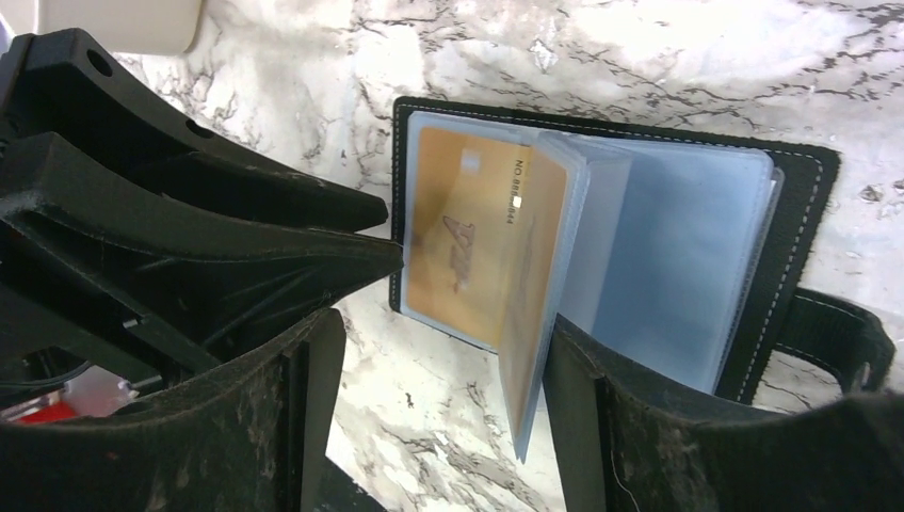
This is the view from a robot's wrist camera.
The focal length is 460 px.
If you kept only the pixel columns with index above width / 2, would the part of the card holder at (692,187) still be visible?

yes

To drag the card holder at (692,187) toward the middle of the image, which side of it do you hold, left or right?

left

